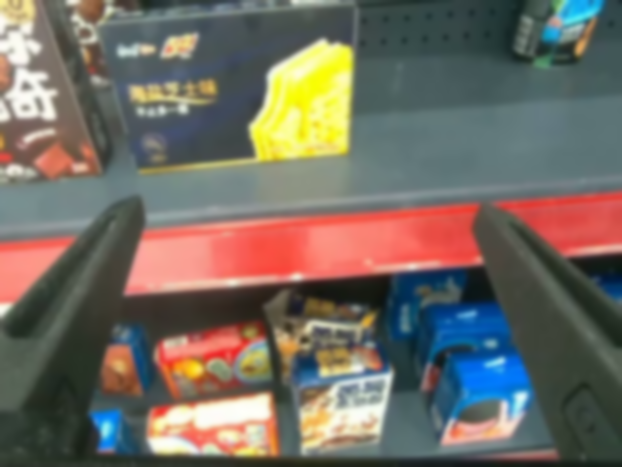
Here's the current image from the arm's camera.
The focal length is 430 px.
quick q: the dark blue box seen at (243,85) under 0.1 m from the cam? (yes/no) No
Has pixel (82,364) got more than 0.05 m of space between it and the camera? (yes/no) Yes
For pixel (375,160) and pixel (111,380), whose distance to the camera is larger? It's pixel (111,380).
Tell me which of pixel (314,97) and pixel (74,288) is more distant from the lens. Pixel (314,97) is the more distant one.
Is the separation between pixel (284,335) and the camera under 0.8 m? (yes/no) Yes
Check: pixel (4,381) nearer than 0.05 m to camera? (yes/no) No
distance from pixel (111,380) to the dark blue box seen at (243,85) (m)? roughly 0.491 m
